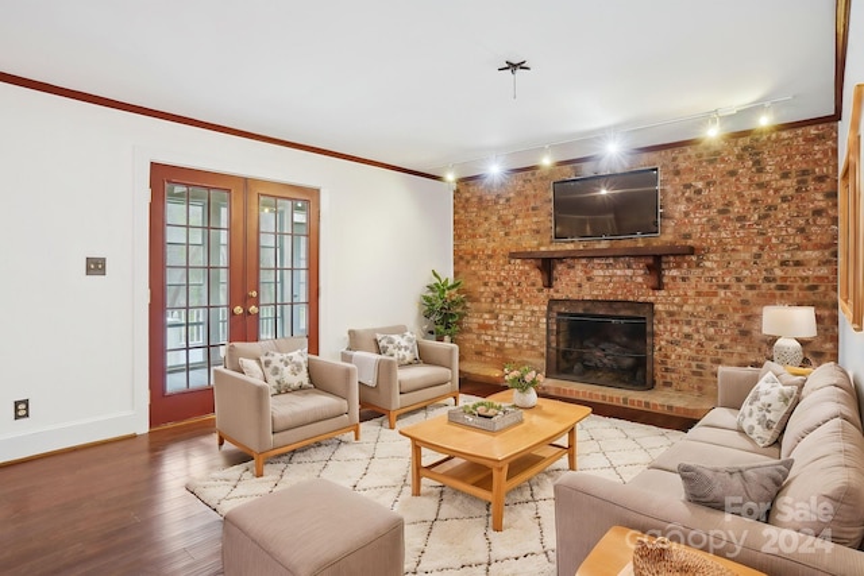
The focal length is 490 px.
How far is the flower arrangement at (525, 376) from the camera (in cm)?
338.9
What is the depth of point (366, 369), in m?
4.38
